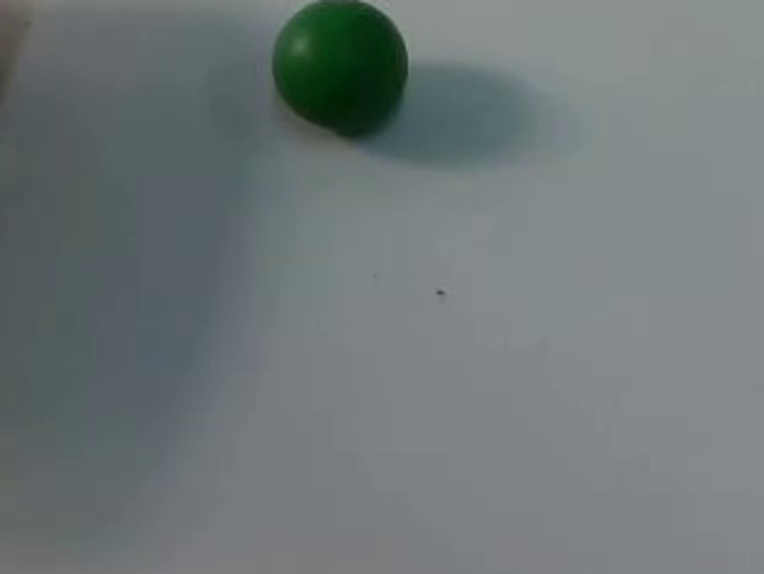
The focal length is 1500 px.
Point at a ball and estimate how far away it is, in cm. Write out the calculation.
Position in the image: (339, 65)
Endpoints: (273, 68), (406, 68)
Size in pixels = 406 − 273 = 133 px
Physical size ≈ 4.3 cm
Distance from the camera = focal length × physical size / size in pixels = 1500 × 4.3 / 133 = 48.5 cm
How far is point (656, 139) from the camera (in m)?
0.491
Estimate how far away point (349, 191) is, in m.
0.485
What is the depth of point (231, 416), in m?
0.433
